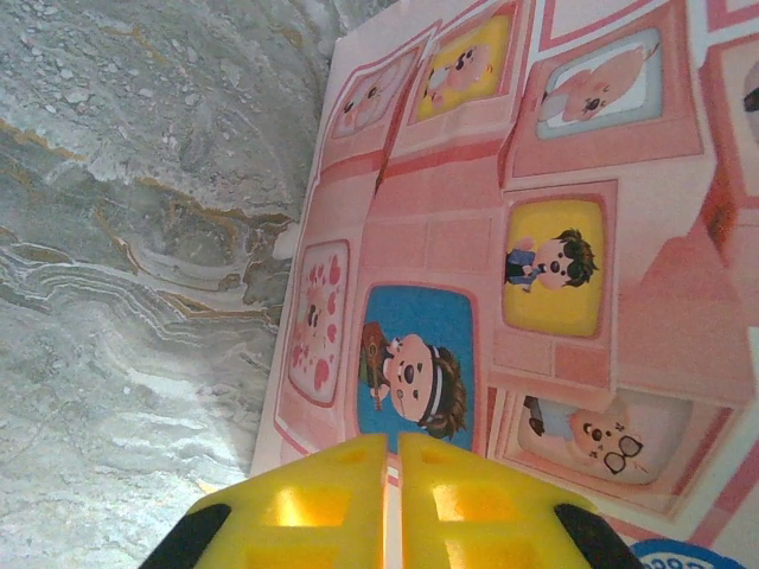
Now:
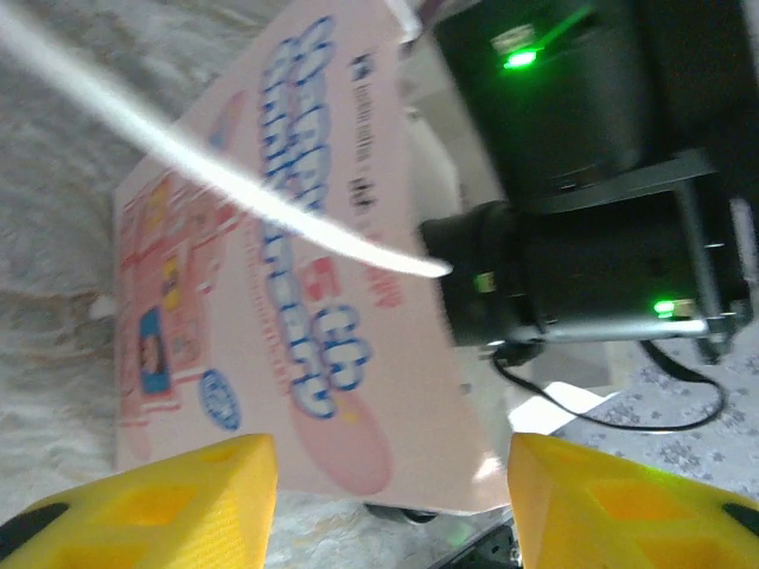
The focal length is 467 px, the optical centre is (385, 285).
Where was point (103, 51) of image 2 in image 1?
out of view
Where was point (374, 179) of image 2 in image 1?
moved
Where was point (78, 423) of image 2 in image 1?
[227, 414]
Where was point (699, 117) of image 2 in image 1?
out of view
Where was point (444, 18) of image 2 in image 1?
moved
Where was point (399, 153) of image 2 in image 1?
moved
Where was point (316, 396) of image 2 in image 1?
moved
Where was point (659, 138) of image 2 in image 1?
out of view
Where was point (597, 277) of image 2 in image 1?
out of view
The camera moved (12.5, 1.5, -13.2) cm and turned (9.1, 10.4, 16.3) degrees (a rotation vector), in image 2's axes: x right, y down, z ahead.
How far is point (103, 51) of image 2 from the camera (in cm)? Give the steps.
In image 1: out of view, so can't triangulate
Estimated depth: about 37.2 cm
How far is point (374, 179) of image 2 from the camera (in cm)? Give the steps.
In image 1: it moved, so can't triangulate
Estimated depth: about 13.9 cm
